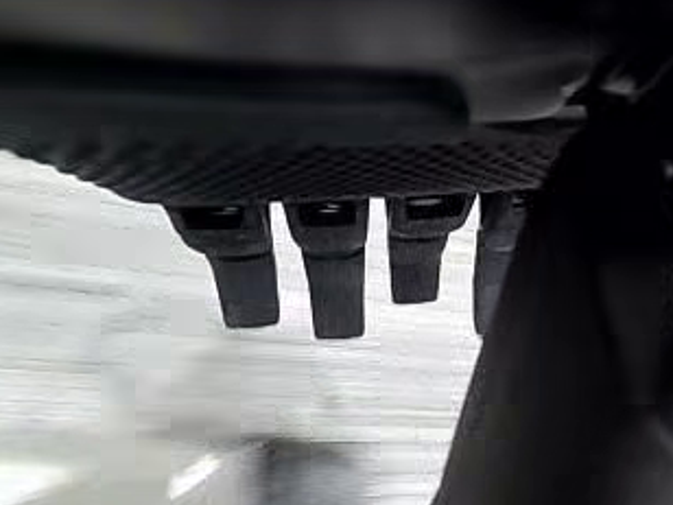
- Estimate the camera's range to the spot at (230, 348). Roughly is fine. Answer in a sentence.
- The distance from the camera to the spot at (230, 348) is 582 mm.
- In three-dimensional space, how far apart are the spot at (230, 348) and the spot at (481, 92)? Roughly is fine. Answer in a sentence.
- distance from the spot at (230, 348) to the spot at (481, 92) is roughly 540 mm
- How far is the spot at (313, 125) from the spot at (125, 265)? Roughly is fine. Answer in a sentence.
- Measured in 3D, the distance from the spot at (313, 125) to the spot at (125, 265) is 531 mm.
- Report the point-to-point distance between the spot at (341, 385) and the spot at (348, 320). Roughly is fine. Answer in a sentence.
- Between the spot at (341, 385) and the spot at (348, 320), the distance is 408 mm.
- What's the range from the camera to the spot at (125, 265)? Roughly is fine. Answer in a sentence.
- Seen from the camera, the spot at (125, 265) lies at a depth of 572 mm.
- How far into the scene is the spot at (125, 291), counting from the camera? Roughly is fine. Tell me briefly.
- The scene depth at the spot at (125, 291) is 567 mm.
